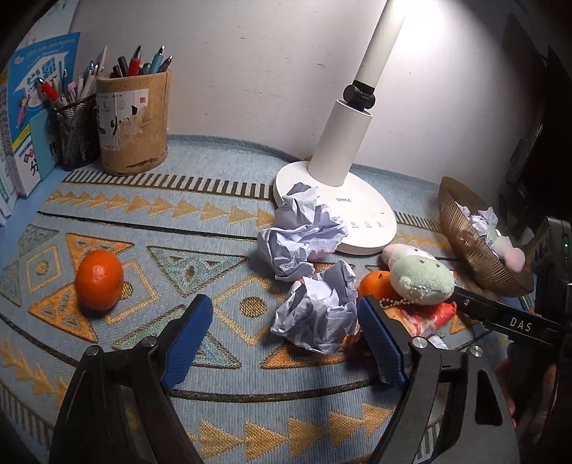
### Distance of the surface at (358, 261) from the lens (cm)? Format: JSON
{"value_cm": 21.0}

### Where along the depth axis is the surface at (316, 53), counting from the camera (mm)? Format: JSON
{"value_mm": 205}

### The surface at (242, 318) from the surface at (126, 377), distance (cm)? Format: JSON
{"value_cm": 9.3}

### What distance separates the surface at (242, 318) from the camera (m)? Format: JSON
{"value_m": 0.143}

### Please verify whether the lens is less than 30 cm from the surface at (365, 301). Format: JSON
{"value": true}

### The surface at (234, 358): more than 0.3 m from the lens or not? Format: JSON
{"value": false}

